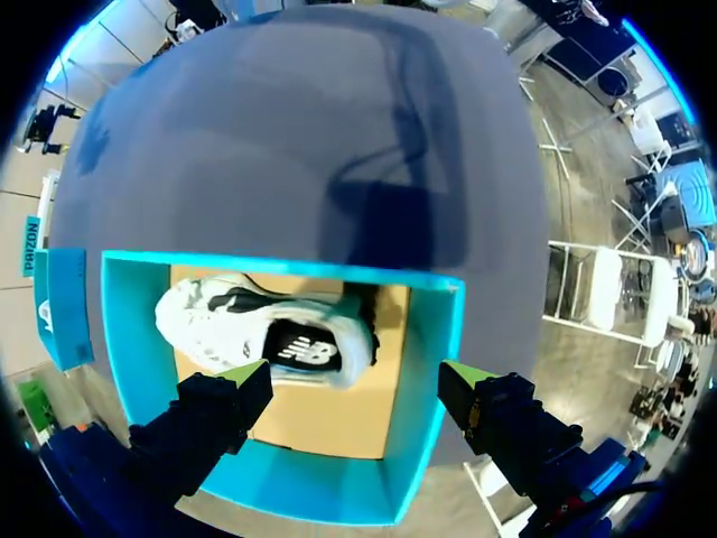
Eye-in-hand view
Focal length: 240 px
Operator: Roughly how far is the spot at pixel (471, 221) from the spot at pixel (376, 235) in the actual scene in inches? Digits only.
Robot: 5.2
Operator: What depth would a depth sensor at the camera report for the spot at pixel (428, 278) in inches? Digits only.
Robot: 6.1
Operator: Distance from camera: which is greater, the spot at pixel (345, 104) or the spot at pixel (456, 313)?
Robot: spot at pixel (345, 104)
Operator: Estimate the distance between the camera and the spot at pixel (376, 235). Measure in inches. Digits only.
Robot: 11.4
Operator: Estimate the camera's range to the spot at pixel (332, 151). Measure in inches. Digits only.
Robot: 11.3
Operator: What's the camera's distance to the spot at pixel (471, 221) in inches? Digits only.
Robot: 11.4
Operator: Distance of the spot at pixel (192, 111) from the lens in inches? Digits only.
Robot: 11.2
